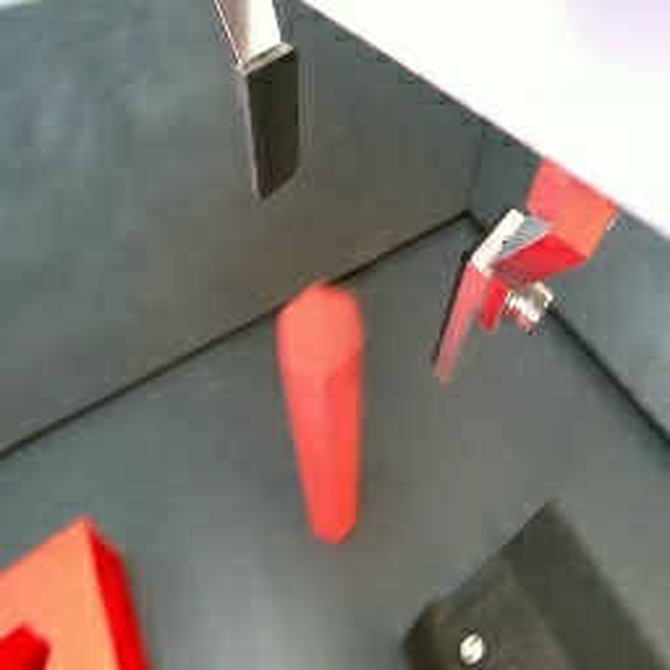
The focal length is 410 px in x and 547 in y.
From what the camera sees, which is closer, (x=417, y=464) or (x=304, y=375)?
(x=304, y=375)

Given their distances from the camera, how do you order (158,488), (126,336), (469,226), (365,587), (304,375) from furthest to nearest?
(469,226), (126,336), (158,488), (365,587), (304,375)

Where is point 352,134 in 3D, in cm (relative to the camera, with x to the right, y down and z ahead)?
(2.2, -13.4, 35.9)

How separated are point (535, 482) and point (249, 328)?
23.5cm

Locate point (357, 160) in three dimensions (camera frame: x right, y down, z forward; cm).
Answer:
(2.7, -11.8, 36.3)

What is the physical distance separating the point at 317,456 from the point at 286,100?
123mm

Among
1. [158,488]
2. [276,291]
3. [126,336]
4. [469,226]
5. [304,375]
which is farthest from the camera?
[469,226]

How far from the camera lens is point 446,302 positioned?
0.364m

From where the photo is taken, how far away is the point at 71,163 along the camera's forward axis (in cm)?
28.6

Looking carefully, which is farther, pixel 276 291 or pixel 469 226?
pixel 469 226

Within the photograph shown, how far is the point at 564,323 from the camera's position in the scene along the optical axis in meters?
0.347

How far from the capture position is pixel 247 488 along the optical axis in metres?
0.283

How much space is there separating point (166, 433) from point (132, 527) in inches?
2.11

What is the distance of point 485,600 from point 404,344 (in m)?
0.154

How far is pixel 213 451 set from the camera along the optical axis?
0.296 m

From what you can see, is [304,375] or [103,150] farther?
[103,150]

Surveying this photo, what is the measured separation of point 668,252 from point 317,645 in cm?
32.6

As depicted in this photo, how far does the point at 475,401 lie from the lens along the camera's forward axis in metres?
0.316

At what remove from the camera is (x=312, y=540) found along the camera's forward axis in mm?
267

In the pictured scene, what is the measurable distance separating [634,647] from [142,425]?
1.047ft

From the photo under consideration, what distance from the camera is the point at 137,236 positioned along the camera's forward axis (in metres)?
0.305

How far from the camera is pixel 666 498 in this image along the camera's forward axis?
0.919 ft

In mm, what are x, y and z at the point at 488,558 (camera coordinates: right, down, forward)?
(103, 106, 262)
